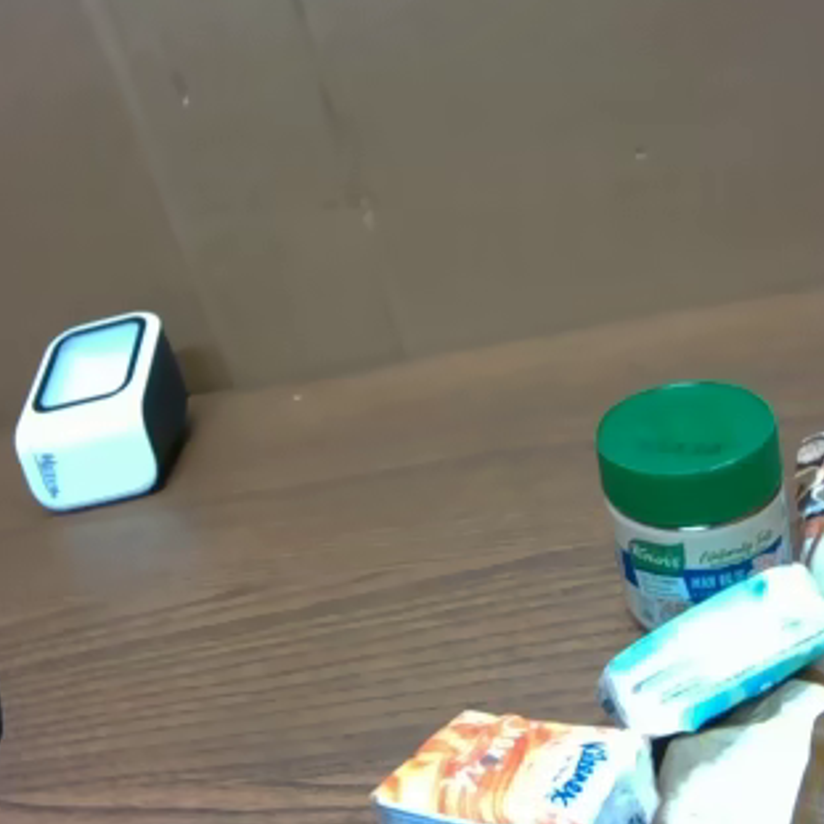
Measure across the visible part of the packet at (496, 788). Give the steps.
True size ≈ 8.4 cm
Edge pixels: (377, 788), (653, 788)
Size in the image = 653 − 377 = 276 px
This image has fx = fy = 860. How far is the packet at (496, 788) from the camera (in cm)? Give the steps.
Distance = focal length × true size / size in the image = 860 × 8.4 / 276 = 26.2 cm
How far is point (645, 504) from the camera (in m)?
0.30
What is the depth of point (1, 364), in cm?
73.3
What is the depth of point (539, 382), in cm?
56.1
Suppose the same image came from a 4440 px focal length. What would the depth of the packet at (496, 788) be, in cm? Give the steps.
Distance = focal length × true size / size in the image = 4440 × 8.4 / 276 = 135.1 cm
